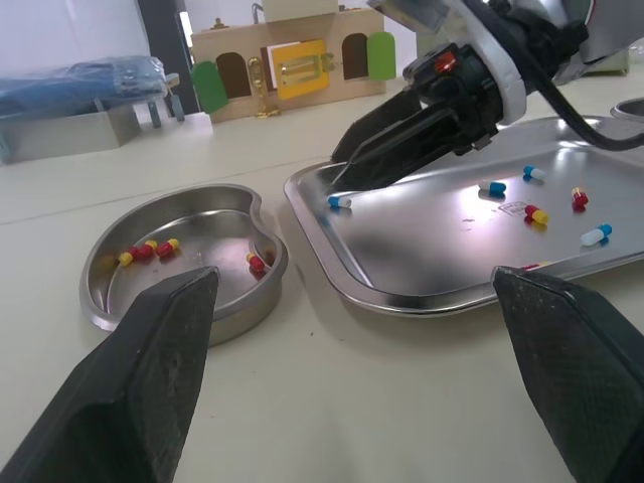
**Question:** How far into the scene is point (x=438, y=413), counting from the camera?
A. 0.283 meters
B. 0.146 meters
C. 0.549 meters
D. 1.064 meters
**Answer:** B.

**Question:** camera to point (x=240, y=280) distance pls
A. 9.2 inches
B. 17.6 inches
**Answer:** A.

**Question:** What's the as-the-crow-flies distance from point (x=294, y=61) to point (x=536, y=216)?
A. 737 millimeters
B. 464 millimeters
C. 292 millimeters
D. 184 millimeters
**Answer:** B.

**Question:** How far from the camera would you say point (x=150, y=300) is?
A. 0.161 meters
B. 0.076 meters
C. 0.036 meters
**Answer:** B.

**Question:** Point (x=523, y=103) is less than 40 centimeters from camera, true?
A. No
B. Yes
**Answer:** B.

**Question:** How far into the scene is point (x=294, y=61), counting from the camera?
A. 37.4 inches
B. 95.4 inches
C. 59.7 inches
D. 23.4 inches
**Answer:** D.

